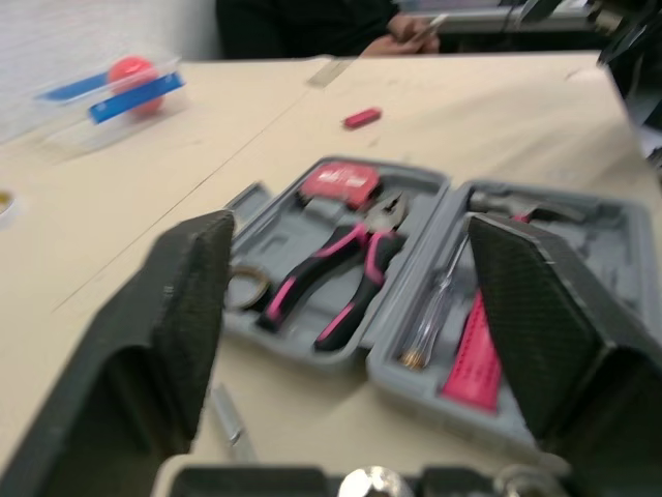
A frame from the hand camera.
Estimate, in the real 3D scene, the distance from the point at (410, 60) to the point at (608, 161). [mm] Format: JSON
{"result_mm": 454}
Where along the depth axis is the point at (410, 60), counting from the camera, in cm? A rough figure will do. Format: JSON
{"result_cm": 72}
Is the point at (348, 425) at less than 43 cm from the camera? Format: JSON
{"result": true}
